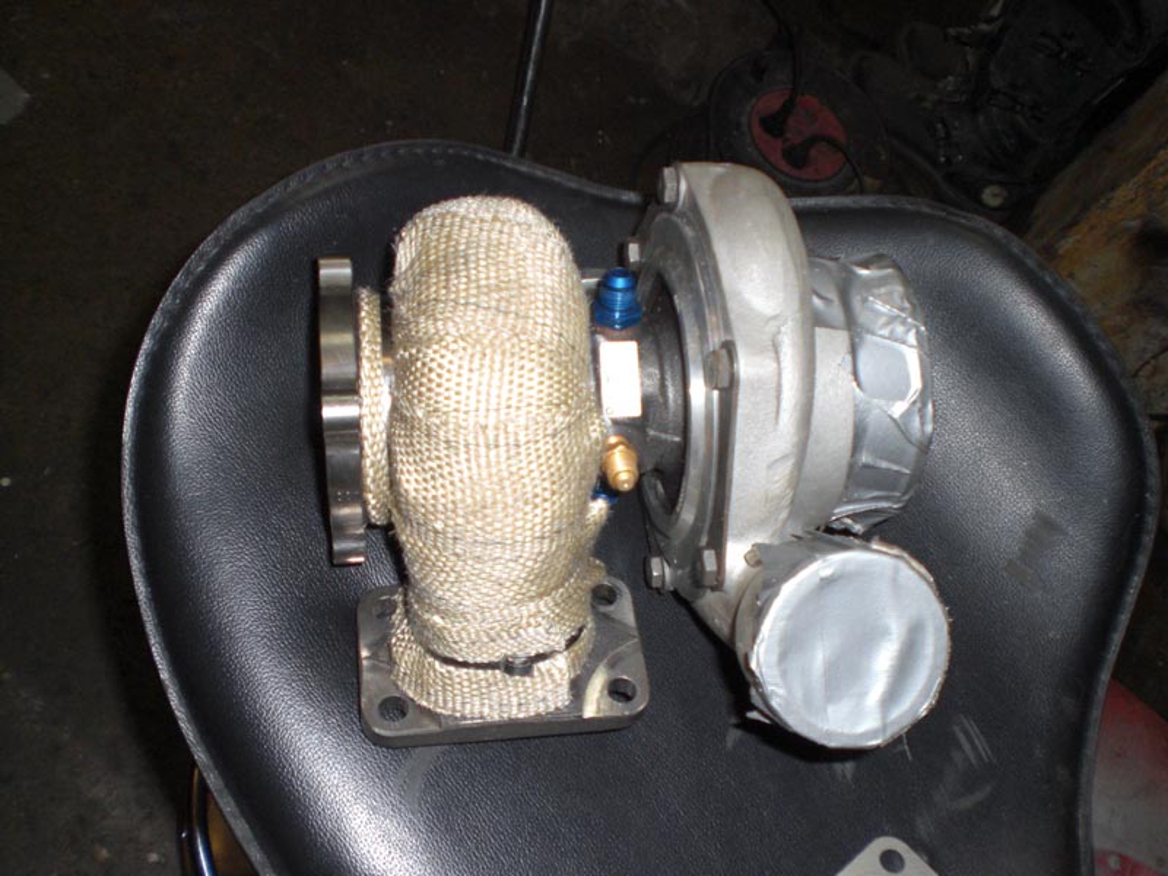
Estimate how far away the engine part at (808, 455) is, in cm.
46.1
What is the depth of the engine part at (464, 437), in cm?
45.3
